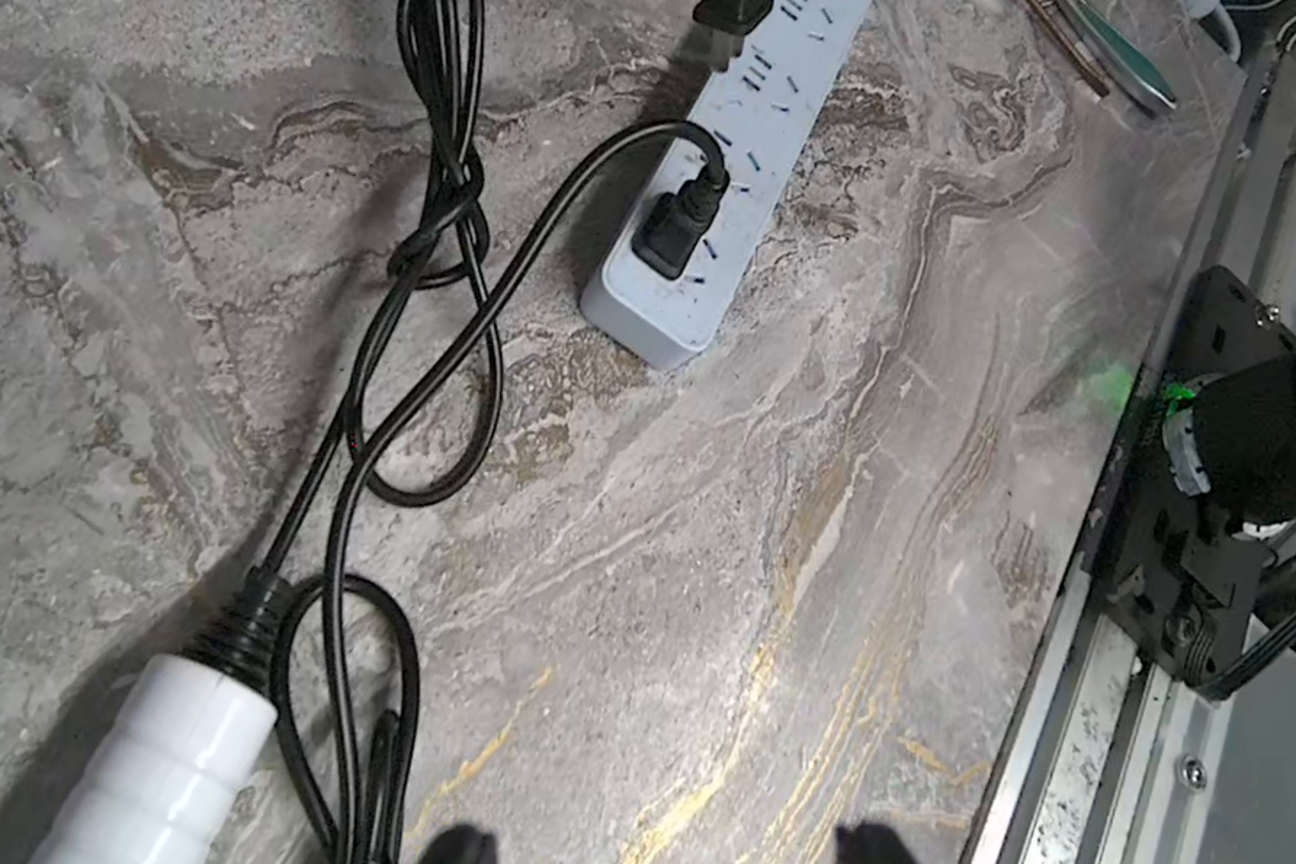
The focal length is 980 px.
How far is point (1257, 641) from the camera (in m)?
0.398
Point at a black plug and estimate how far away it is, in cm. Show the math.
Pixel: (680, 219)
Edge pixels: (650, 267), (713, 162)
Size in the image = sqrt((713 - 650)^2 + (267 - 162)^2) = 122 px
Actual size ≈ 4.1 cm
Depth = focal length * actual size / size in the image = 980 * 4.1 / 122 = 32.9 cm
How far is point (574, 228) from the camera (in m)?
0.350
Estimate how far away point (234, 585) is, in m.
0.268
